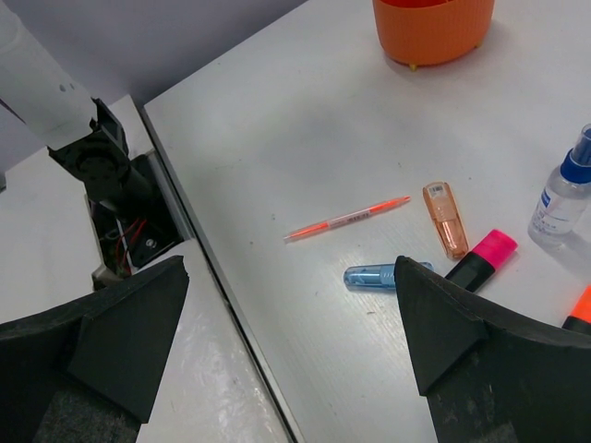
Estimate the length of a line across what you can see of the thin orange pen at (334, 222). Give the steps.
True size: about 14.5 cm
Edges: (283, 239), (409, 199)
Apparent size = sqrt((409 - 283)^2 + (239 - 199)^2) = 132 px
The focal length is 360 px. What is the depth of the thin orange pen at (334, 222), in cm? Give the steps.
Depth = focal length * true size / apparent size = 360 * 14.5 / 132 = 39.5 cm
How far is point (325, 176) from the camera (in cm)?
44.3
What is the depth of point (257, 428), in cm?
31.3
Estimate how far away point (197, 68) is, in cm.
71.6
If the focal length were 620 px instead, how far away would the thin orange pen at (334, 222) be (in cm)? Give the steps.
Depth = focal length * true size / apparent size = 620 * 14.5 / 132 = 68.1 cm
